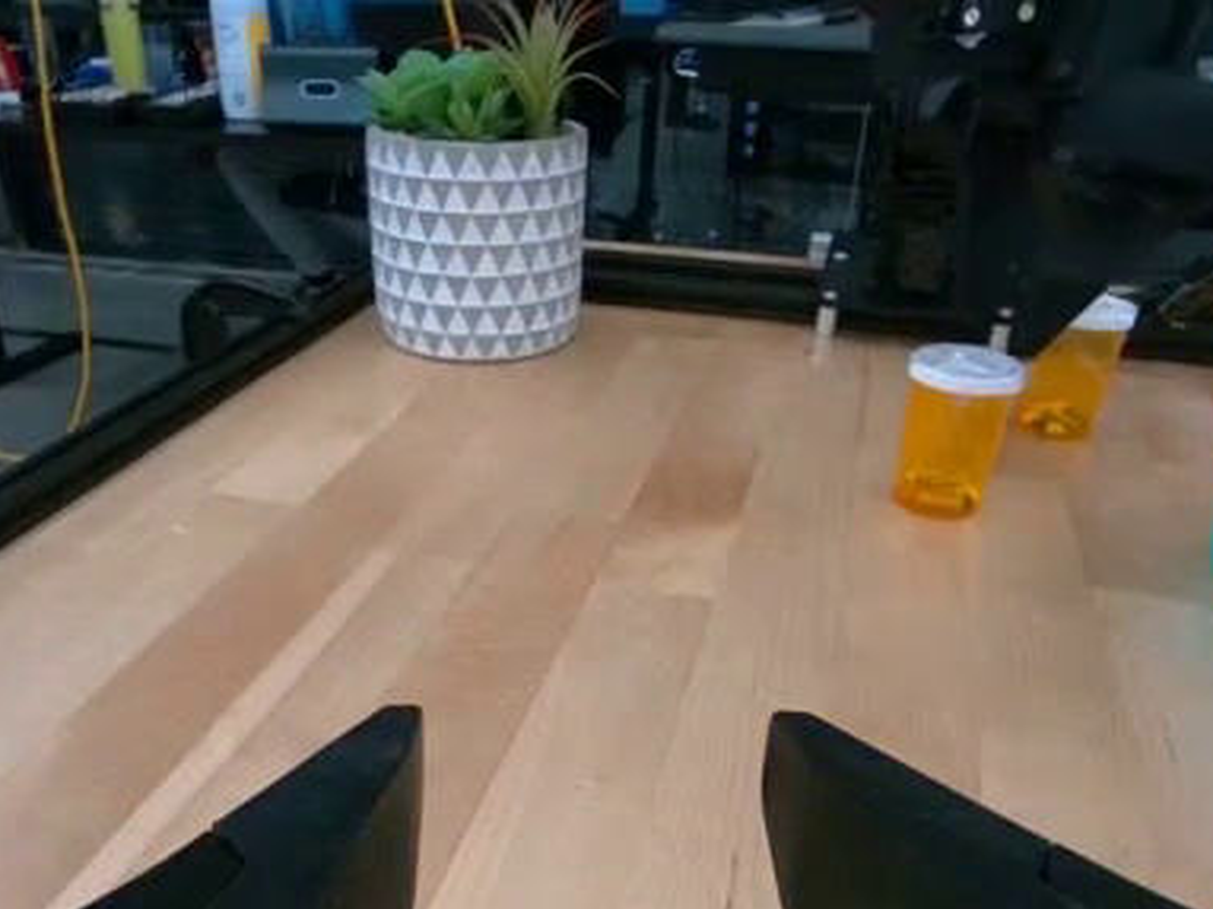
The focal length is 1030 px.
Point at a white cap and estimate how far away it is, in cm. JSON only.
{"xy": [966, 370], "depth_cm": 43.8}
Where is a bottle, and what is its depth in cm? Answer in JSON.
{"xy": [239, 52], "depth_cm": 189.7}
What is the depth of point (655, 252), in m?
0.79
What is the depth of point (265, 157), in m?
1.97
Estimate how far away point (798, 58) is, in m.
1.12
